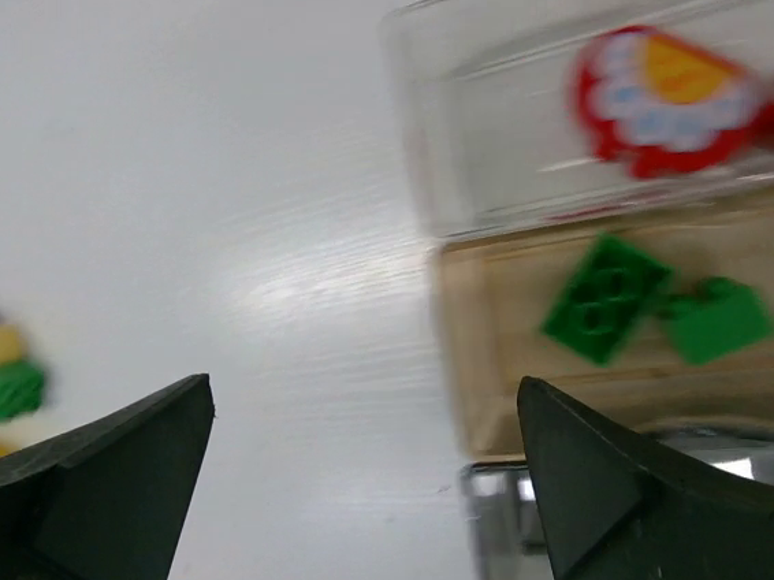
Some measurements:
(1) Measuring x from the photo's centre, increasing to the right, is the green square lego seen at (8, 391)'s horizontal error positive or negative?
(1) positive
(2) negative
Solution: 2
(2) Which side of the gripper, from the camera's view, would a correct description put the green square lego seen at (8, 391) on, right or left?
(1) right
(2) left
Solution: 2
